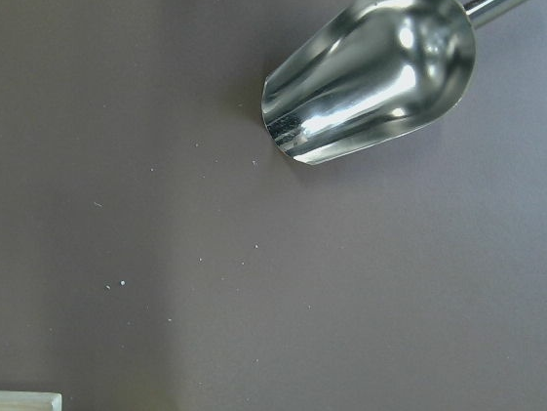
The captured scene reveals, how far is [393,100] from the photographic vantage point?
0.32 metres

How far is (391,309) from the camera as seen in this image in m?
0.35

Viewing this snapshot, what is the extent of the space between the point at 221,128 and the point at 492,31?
0.22m

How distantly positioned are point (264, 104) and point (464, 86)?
0.453 ft

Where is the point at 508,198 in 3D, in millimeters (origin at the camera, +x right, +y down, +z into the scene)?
(185, -5, 361)

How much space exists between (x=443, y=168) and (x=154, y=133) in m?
0.22

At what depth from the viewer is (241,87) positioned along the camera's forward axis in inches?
13.29

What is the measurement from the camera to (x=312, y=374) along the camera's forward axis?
0.35 metres

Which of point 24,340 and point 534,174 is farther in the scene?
point 534,174

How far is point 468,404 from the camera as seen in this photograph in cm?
36.4

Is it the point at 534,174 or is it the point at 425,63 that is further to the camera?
the point at 534,174

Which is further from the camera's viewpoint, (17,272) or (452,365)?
(452,365)

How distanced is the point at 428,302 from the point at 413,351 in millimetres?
41

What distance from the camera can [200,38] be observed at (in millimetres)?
333

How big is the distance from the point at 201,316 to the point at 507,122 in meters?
0.28

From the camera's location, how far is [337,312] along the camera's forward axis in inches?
13.82

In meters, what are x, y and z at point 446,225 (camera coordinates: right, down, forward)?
(0.135, 0.015, 0.357)

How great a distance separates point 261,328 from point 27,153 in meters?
0.22

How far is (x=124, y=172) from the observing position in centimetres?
33.1

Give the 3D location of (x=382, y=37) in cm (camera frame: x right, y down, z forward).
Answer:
(7.5, -11.6, 31.4)

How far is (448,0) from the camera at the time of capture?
1.002 feet
